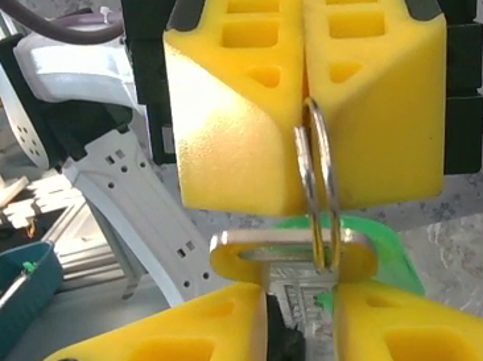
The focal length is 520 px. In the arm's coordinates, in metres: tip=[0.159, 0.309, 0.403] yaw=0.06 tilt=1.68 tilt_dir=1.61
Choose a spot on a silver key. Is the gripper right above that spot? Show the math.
Silver key: pixel (292, 254)
Going straight down, the gripper lands at: (299, 302)
Error right in the image ≈ 0.003 m
Error up in the image ≈ -0.007 m (as if seen from straight overhead; perspective puts the point's pixel above the landing spot)
Image right, in the arm's axes = (cos(yaw), sin(yaw)) = (cos(0.06), sin(0.06)) = (0.998, 0.060)
Image up, in the arm's axes = (-sin(yaw), cos(yaw)) = (-0.060, 0.998)
Move = error right × image right + error up × image up = 0.003 × (0.998, 0.060) + (-0.007) × (-0.060, 0.998) = (0.003, -0.007) m
Goal = tip + move = (0.159, 0.309) + (0.003, -0.007) = (0.162, 0.302) m
Length of the move = √(0.003² + (-0.007)²) = 0.008 m
Lined up (within 0.02 m)? 0.008 < 0.02, so yes
